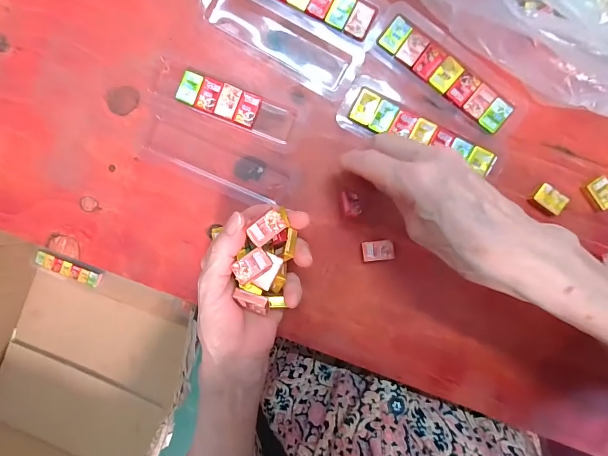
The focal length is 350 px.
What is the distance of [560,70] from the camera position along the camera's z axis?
28.3 cm

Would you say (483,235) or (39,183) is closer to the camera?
(483,235)

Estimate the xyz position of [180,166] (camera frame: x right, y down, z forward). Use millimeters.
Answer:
(-107, -53, 290)

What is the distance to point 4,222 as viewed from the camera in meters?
0.282

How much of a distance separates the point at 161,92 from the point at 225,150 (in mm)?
72

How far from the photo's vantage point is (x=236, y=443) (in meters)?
0.284

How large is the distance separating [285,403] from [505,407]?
0.204m

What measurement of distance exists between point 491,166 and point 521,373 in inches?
7.17

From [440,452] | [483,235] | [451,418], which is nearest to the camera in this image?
[483,235]

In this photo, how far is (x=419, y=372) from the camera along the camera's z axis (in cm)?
31.8

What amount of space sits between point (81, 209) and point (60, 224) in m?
0.023

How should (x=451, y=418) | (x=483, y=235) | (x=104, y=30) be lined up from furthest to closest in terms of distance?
(x=451, y=418) > (x=104, y=30) > (x=483, y=235)

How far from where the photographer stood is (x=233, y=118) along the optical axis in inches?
11.29

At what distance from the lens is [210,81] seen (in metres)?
0.280

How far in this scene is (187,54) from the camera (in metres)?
0.287

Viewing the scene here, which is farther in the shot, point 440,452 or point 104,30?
point 440,452

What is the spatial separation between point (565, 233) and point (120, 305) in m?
0.688

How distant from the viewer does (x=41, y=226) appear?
0.935 feet

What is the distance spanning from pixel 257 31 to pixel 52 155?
0.679 ft

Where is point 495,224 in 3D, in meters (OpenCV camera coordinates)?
(0.107, -0.002, 0.212)

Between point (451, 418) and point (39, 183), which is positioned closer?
point (39, 183)

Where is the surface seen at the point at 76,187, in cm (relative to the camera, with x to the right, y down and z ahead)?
(-20.0, -3.6, 28.7)

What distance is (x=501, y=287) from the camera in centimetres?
21.8
